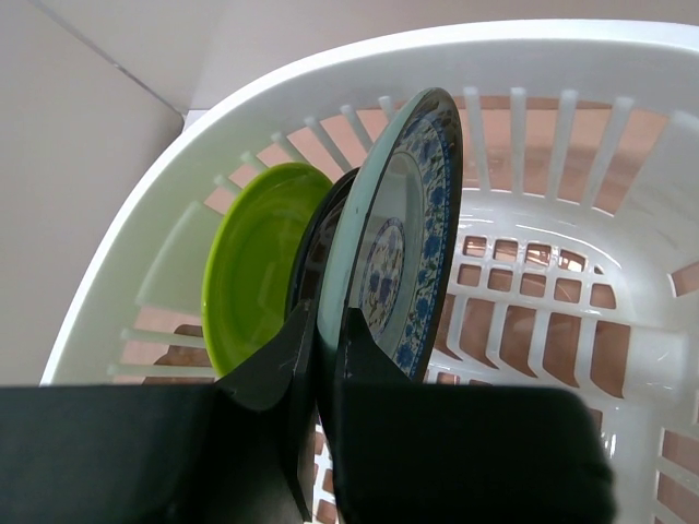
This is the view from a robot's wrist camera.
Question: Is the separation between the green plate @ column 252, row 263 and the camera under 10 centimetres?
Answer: No

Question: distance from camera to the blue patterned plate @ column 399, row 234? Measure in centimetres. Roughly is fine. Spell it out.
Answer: Nineteen centimetres

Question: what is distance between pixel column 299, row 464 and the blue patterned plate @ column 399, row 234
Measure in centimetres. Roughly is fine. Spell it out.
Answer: Twelve centimetres

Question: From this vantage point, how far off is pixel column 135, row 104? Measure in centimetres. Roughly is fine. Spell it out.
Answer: Forty-four centimetres

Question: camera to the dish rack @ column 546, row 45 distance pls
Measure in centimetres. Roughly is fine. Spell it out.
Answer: Seventeen centimetres

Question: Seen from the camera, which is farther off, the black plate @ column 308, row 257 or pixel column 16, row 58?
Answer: Pixel column 16, row 58

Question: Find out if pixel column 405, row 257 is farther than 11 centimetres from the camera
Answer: Yes

